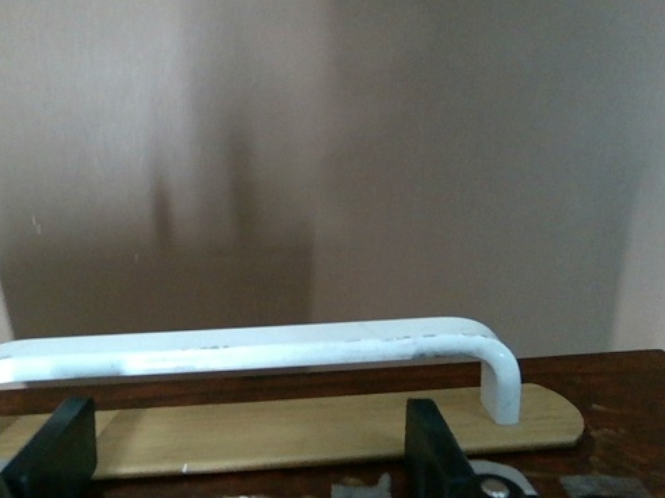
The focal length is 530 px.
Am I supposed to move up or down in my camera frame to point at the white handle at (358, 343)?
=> Up.
